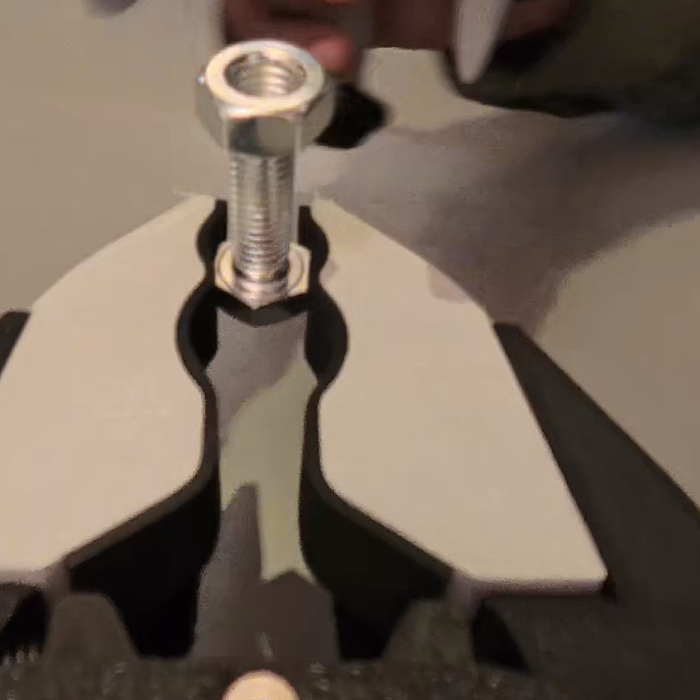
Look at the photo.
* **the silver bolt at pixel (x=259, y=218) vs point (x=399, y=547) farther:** the silver bolt at pixel (x=259, y=218)
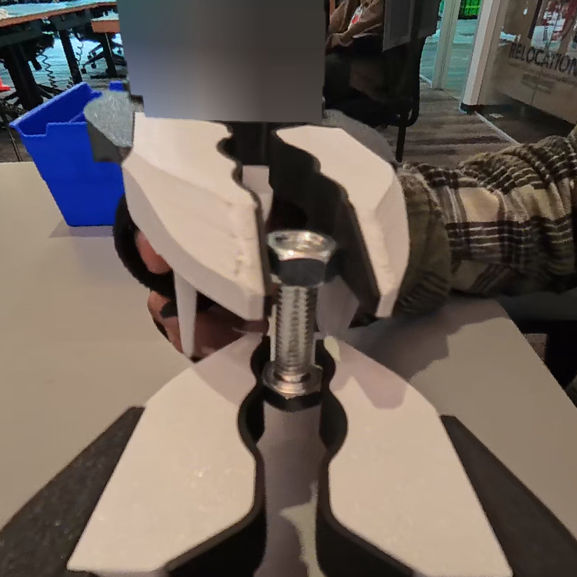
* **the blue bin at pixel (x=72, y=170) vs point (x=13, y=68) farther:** point (x=13, y=68)
